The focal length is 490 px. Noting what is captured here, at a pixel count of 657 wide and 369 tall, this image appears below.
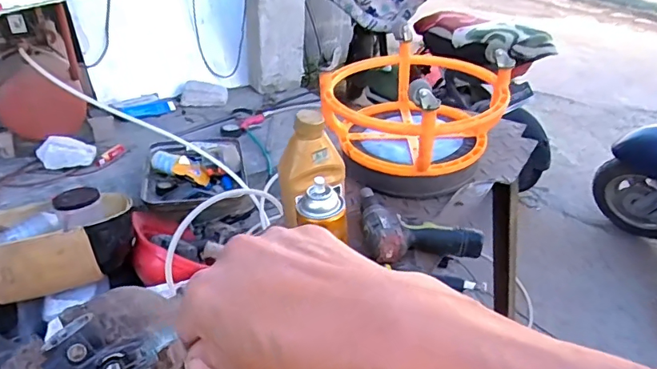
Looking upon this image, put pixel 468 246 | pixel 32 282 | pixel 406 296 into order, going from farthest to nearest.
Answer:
pixel 32 282 > pixel 468 246 > pixel 406 296

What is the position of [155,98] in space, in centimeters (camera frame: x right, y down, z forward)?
(-60.1, -30.0, 175.8)

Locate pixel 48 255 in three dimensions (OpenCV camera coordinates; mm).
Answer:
(-565, 145, 1012)

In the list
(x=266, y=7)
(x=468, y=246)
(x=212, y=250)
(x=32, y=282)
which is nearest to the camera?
(x=468, y=246)

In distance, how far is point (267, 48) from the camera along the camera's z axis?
1804 millimetres

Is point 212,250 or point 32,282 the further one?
point 212,250

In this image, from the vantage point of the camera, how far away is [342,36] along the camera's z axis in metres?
2.76

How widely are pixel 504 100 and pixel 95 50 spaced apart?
1.45m

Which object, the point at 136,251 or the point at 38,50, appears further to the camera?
the point at 38,50

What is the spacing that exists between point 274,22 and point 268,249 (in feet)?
5.28

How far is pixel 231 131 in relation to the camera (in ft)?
5.42

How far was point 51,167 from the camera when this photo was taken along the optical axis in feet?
4.71

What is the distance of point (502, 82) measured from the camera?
0.85 meters

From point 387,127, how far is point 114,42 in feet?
4.57

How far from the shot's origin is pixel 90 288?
112.4 centimetres

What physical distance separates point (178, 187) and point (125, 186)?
175mm

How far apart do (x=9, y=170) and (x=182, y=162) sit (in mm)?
493

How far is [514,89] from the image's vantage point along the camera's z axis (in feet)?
5.91

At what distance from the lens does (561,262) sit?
69.46 inches

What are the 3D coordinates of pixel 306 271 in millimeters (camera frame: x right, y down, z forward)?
(-10, 40, 226)

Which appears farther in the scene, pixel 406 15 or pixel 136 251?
pixel 406 15

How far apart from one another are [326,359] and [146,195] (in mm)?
1211

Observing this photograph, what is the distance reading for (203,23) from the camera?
1.88 meters
